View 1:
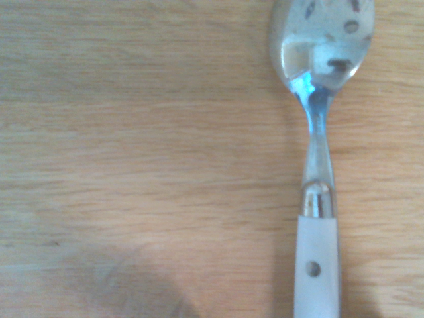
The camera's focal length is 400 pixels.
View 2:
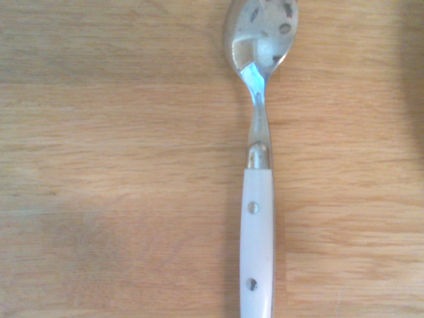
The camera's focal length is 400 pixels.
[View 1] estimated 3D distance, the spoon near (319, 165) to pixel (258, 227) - 1.2 inches
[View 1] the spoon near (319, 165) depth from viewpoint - 5.3 inches
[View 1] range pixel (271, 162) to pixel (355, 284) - 2.1 inches
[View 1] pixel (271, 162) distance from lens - 5.6 inches
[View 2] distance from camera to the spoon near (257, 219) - 6.5 inches
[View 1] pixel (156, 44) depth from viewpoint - 5.6 inches
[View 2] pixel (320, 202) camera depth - 7.2 inches
